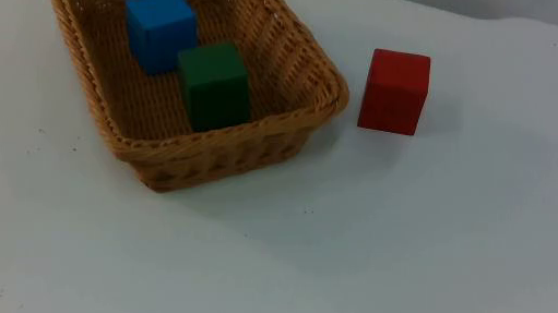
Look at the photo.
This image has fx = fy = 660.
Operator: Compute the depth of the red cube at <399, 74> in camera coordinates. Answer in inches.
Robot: Roughly 21.8 in.
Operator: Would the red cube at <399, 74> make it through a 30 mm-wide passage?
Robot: no
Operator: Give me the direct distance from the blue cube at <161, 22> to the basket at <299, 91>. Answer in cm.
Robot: Somewhere around 13.4 cm.
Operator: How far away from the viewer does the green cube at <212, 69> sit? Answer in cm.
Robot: The camera is 53.5 cm from the green cube at <212, 69>.
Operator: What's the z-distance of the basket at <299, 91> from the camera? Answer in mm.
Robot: That's 562 mm.
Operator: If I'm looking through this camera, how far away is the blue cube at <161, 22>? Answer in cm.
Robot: Looks like 57.8 cm.
